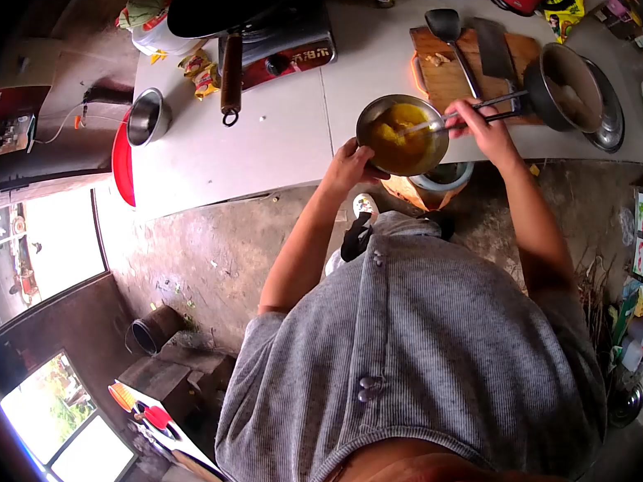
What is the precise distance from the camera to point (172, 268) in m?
1.726

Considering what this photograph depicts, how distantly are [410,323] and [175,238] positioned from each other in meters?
1.841

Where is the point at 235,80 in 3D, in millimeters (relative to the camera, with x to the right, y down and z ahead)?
(-138, -240, 311)

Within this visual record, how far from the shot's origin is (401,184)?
767 mm

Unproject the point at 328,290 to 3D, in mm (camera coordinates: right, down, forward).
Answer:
(7, 50, 251)

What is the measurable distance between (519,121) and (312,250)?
0.529 meters

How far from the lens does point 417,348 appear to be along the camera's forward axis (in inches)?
6.94

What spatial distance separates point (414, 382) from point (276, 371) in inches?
4.62

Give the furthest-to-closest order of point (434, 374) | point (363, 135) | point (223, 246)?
point (223, 246)
point (363, 135)
point (434, 374)

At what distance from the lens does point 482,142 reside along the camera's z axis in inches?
10.69

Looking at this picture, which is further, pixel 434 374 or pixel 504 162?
pixel 504 162

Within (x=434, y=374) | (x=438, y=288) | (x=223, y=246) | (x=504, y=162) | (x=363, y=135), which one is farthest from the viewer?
(x=223, y=246)

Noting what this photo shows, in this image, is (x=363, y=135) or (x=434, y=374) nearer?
(x=434, y=374)

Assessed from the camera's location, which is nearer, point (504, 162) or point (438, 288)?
point (438, 288)

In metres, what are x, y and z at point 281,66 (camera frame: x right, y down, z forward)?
(-0.104, -0.398, 0.477)

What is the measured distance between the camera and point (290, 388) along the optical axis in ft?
0.599

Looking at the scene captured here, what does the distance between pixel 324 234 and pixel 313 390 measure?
239mm

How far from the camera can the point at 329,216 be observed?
1.218 feet

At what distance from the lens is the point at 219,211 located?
4.935 feet

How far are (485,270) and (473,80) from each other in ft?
1.635

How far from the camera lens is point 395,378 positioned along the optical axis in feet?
0.533

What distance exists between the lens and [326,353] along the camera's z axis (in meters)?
0.198

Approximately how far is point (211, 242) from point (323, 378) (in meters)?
1.588
